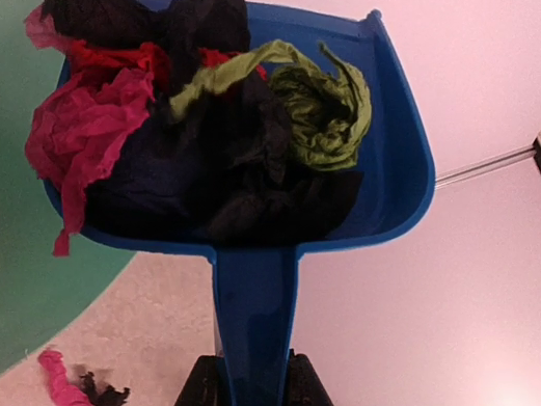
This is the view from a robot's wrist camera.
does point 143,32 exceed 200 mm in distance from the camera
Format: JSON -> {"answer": false}
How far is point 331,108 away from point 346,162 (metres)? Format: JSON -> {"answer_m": 0.019}
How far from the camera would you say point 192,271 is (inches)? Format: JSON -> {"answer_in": 29.1}
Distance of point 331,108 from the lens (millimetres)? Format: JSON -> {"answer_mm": 118}
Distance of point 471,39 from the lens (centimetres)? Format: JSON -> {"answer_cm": 49.1}
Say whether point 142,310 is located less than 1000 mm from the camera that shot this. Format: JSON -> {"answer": true}
